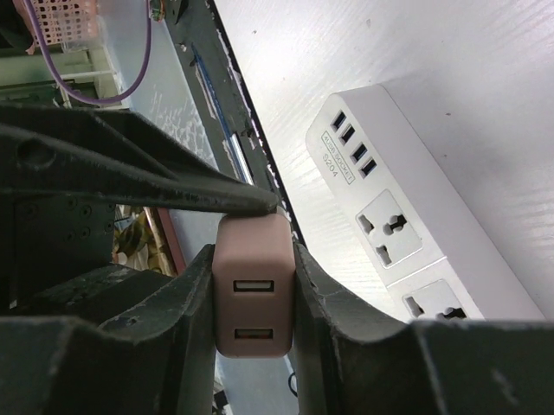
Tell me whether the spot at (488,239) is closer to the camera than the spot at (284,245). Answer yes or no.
no
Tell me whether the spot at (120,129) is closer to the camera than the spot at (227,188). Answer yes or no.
no
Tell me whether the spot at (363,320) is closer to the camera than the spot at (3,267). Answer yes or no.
yes
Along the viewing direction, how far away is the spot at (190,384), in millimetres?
67 mm
